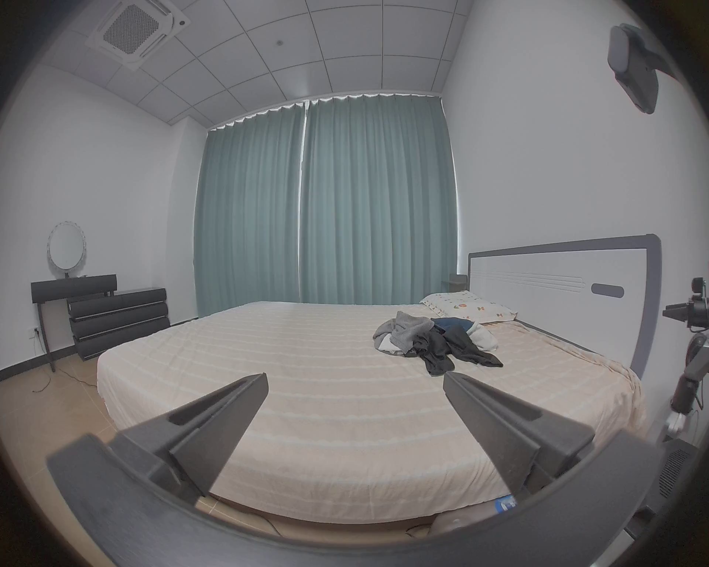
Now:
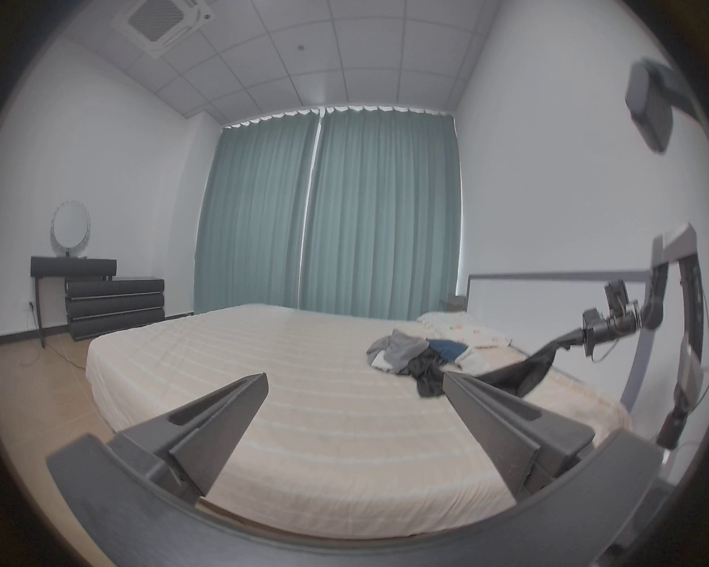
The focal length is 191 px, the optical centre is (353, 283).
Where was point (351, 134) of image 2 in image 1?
[338, 124]
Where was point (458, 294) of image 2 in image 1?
[459, 273]
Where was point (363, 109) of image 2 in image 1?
[348, 97]
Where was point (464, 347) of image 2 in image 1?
[470, 323]
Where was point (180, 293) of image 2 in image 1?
[182, 300]
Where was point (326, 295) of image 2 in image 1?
[327, 287]
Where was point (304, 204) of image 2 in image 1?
[297, 198]
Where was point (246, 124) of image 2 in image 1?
[231, 124]
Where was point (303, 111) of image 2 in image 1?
[288, 106]
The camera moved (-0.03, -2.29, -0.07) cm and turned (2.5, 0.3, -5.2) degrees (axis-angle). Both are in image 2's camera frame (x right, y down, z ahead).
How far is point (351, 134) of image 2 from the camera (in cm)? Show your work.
Same point in image 1: (338, 124)
Lens distortion: too large to triangulate
Depth by eye ≈ 193.0 cm
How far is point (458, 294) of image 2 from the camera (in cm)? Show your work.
Same point in image 1: (459, 273)
Lens distortion: too large to triangulate
Depth by eye ≈ 184.1 cm
